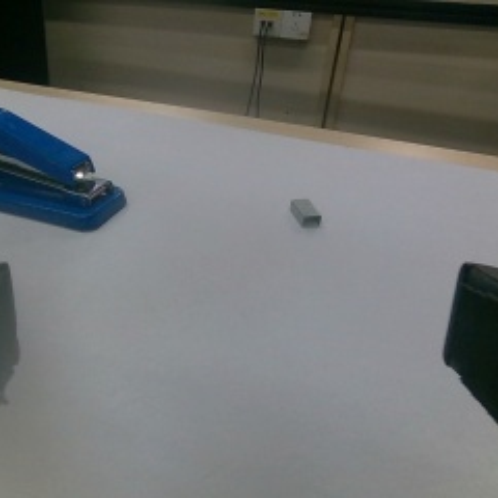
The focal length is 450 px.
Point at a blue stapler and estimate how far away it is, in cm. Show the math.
Position in the image: (21, 173)
Edge pixels: (19, 215), (40, 129)
Size in the image = √((40 − 19)² + (215 − 129)²) = 89 px
Real size ≈ 6.0 cm
Depth = focal length × real size ÷ size in the image = 450 × 6.0 ÷ 89 = 30.3 cm
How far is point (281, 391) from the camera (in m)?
0.188
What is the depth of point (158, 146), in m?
0.408
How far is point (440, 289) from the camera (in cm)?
24.3
